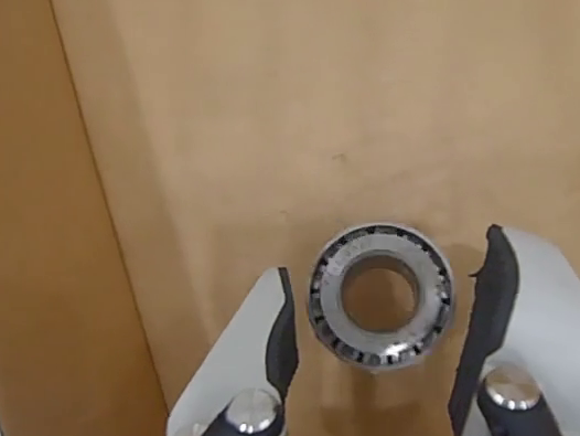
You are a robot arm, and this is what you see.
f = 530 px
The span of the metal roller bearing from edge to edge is 3.6 cm.
